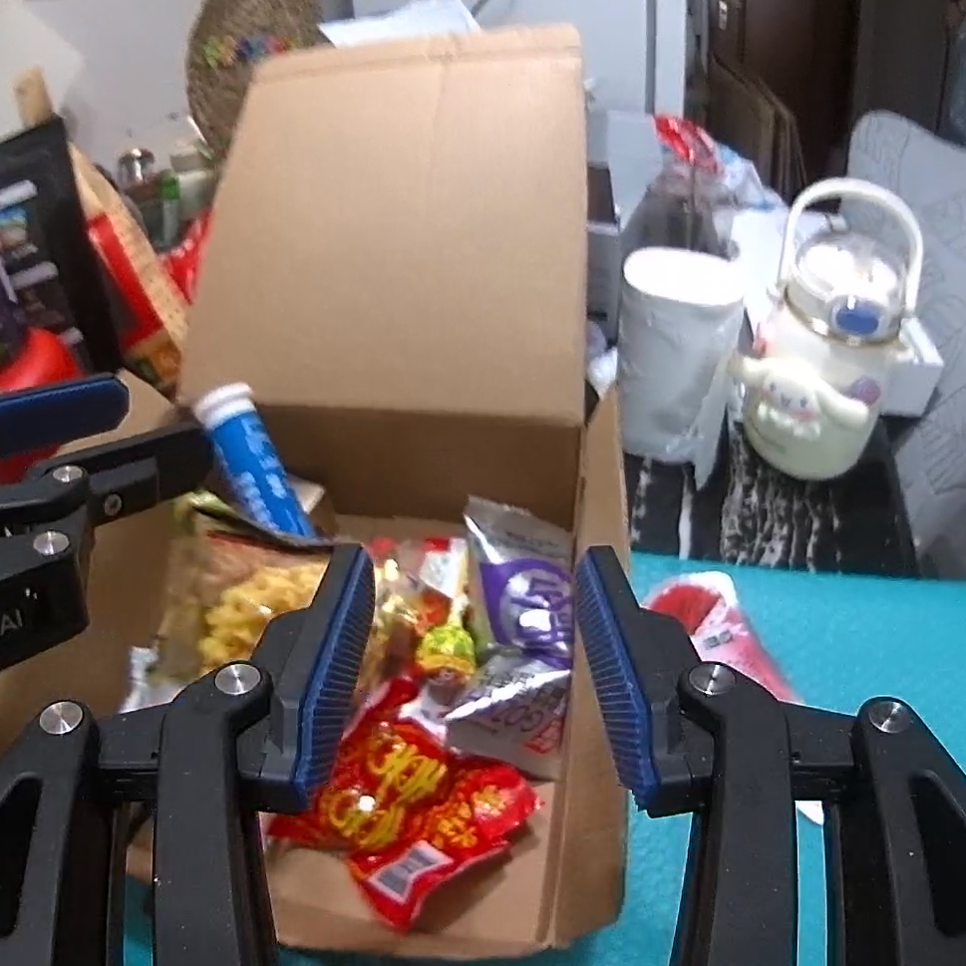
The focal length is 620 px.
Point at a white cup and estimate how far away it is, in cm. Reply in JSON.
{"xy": [678, 336], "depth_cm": 34.7}
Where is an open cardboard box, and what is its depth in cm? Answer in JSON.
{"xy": [409, 236], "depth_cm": 32.5}
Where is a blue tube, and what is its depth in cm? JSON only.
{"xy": [249, 456], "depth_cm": 28.8}
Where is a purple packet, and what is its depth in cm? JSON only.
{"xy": [538, 595], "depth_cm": 25.7}
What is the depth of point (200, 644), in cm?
20.9
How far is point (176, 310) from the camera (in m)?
0.382
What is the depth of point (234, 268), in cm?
33.8
